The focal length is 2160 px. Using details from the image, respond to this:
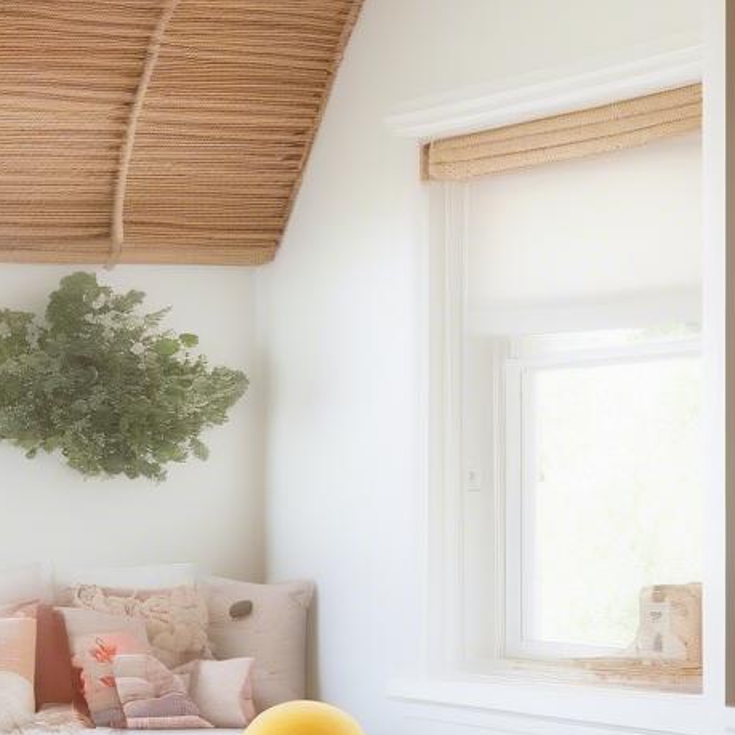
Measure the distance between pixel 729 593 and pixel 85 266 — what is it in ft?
8.43

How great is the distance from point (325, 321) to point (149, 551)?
2.58ft

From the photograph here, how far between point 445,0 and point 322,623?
160cm

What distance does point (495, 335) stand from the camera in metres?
5.13

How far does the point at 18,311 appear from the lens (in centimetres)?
555

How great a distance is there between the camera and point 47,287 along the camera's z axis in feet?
18.5

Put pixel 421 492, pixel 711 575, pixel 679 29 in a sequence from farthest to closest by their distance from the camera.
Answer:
pixel 421 492
pixel 679 29
pixel 711 575

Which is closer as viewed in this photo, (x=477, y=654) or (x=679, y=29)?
(x=679, y=29)

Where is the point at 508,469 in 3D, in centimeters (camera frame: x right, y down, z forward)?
(34, 24, 512)

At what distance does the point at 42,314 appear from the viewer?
5.59m

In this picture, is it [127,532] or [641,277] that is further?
[127,532]

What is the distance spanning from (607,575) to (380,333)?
900 millimetres

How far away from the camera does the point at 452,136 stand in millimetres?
5115

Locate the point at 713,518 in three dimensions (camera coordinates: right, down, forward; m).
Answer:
(0.58, 0.25, 3.59)

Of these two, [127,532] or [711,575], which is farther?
[127,532]

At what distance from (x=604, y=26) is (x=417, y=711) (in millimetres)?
1661

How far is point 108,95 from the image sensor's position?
545cm

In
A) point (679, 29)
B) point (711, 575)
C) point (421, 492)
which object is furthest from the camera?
point (421, 492)

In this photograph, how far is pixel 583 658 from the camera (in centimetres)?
481

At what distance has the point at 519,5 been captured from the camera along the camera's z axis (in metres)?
4.86

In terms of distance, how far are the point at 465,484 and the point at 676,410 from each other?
687 millimetres

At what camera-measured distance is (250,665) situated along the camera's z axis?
528 cm

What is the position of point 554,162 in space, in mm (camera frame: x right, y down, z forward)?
(418, -455, 4840)
